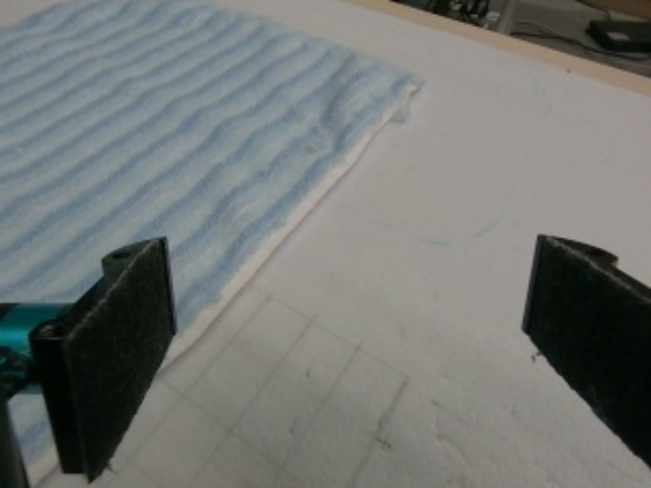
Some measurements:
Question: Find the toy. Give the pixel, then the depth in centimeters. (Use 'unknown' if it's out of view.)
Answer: unknown

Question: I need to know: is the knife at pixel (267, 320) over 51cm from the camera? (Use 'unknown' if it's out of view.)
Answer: unknown

Question: Need to know the nearer one: pixel (432, 297) or pixel (186, 425).
Answer: Of pixel (432, 297) and pixel (186, 425), the camera is closer to pixel (186, 425).

Question: Judge whether pixel (497, 423) lies more than 20cm away from the camera.
Answer: no

Question: Point to the towel, then give the depth in centimeters. (Use 'unknown' if it's out of view.)
Answer: (106, 131), 23cm

